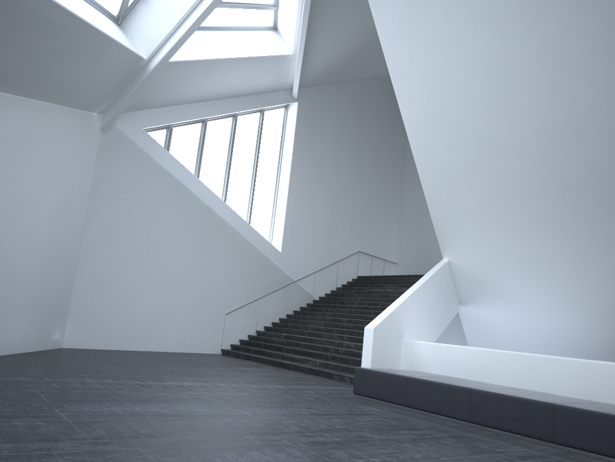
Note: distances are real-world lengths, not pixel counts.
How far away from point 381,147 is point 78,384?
20.1 metres

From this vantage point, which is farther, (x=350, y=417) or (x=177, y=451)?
(x=350, y=417)

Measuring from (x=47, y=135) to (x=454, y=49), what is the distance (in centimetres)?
856

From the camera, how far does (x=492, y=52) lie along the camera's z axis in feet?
34.2

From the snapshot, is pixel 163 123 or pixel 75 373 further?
pixel 163 123

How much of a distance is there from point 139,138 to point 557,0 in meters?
10.8

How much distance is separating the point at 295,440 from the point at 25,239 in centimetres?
764

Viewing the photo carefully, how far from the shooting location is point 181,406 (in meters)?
6.58

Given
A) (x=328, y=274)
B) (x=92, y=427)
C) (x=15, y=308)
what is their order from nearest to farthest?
(x=92, y=427) → (x=15, y=308) → (x=328, y=274)

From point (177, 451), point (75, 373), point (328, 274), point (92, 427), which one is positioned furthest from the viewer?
point (328, 274)

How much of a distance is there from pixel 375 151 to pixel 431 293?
11.0m

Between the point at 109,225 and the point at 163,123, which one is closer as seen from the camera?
the point at 109,225

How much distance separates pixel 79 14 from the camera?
9052 millimetres

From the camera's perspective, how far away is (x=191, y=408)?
658 cm

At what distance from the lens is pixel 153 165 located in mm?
15212

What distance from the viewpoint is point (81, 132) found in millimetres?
12652

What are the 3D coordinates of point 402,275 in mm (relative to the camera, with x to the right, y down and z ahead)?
(3769, 1783, 21219)

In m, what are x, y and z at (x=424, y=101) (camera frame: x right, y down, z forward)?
(2.83, -3.11, 12.84)

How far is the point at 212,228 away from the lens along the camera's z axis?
665 inches

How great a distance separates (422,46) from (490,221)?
5.04 metres

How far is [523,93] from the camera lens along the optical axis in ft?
34.7

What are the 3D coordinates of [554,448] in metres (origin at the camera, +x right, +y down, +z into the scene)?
(2.81, 2.47, 6.05)

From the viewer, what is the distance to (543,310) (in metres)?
15.0
